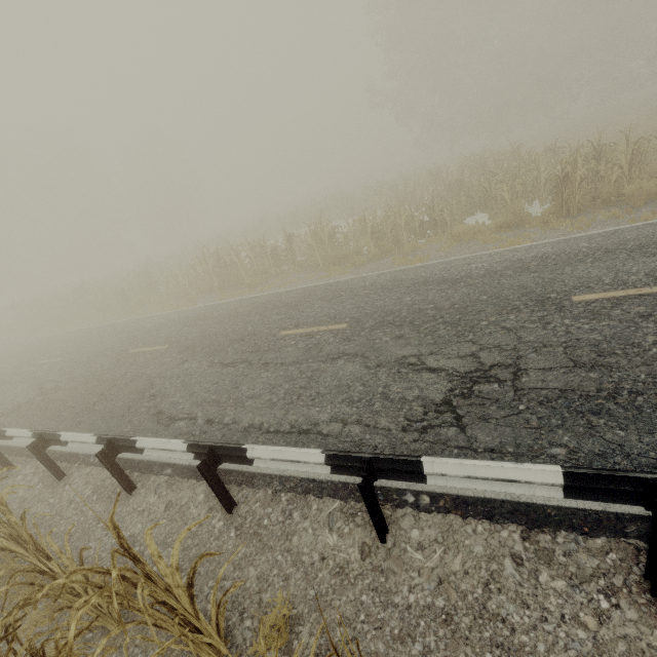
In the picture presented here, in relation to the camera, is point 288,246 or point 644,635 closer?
point 644,635

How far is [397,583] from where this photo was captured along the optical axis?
2.92m

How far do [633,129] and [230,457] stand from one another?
2374 cm

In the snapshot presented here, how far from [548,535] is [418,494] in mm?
1144

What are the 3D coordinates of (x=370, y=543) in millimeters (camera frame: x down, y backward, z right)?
(2153, -3289, 416)

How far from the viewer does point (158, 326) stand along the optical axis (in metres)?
12.3

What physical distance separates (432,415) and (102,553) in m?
4.62

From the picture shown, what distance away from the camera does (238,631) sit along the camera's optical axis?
298 centimetres

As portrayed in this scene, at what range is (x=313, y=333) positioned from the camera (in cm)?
745

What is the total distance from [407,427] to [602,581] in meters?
2.13

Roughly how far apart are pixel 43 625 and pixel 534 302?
26.1 ft

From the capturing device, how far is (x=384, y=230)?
12.8 m

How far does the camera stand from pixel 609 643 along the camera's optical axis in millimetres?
2242

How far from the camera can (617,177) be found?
31.9 ft

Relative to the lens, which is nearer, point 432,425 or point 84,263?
point 432,425

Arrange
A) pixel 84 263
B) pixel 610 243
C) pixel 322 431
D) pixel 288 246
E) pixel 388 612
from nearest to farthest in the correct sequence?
1. pixel 388 612
2. pixel 322 431
3. pixel 610 243
4. pixel 288 246
5. pixel 84 263

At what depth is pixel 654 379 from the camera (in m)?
3.67

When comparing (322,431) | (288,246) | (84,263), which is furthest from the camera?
(84,263)

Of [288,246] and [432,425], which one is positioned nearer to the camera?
[432,425]

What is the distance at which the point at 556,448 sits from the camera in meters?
3.37
